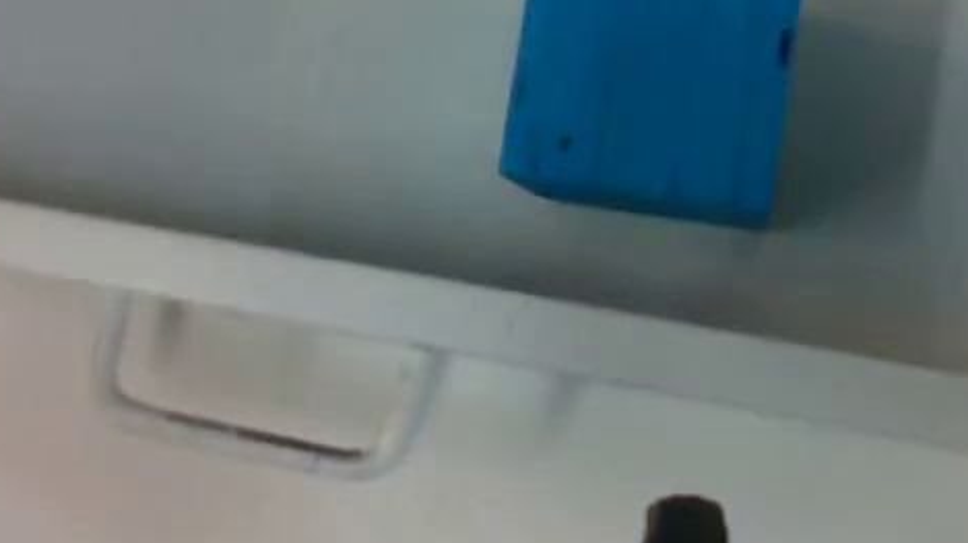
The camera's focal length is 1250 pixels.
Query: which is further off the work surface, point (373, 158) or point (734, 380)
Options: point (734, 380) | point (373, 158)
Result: point (734, 380)
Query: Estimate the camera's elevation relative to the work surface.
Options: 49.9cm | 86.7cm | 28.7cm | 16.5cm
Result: 28.7cm
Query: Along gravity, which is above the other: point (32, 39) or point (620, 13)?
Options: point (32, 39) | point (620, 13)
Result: point (620, 13)
